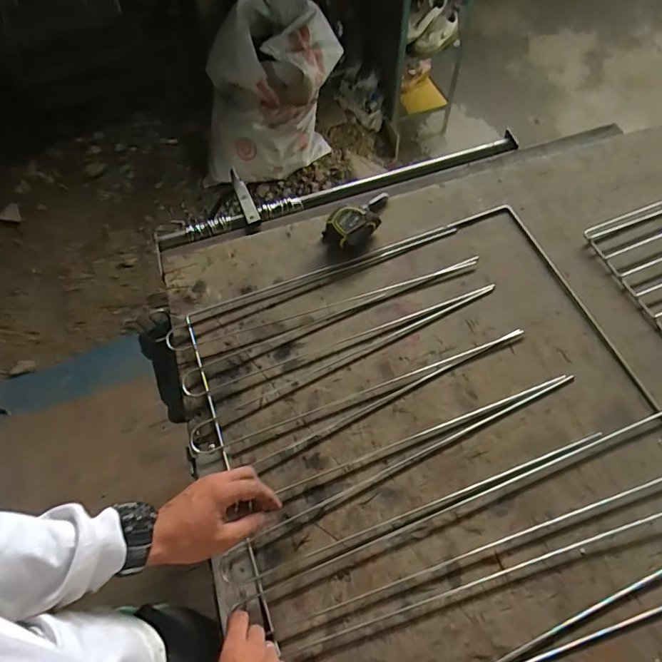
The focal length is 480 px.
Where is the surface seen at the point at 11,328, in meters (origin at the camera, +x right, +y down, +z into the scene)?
(-1.170, -0.009, 1.741)

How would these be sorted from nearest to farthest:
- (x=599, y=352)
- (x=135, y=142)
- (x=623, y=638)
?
(x=623, y=638) < (x=599, y=352) < (x=135, y=142)

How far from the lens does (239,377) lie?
0.686 metres

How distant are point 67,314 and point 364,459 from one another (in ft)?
5.094

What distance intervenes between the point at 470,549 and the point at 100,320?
156.4 centimetres

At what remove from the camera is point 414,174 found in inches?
34.92

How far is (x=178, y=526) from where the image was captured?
1.571 ft

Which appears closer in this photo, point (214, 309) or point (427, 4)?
point (214, 309)

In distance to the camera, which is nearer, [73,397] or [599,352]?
[599,352]

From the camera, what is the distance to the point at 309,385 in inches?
26.65

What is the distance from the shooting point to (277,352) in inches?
27.66

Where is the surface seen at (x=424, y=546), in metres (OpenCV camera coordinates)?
(0.112, 0.257, 0.569)

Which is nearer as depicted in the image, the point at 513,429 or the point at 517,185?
the point at 513,429

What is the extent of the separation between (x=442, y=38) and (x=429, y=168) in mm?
1908

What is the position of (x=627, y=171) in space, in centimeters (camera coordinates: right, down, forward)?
(51.1, -27.5, 82.1)

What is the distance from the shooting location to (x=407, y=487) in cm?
60.4

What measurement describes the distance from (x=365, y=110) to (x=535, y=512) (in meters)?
2.303

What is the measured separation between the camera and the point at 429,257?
2.529 feet

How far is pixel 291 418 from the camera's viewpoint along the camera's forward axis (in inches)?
25.62

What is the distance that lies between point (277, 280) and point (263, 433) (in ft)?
0.828

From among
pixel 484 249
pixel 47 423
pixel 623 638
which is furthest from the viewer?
pixel 47 423

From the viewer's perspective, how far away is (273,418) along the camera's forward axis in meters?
0.655

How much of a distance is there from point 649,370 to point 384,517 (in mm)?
419
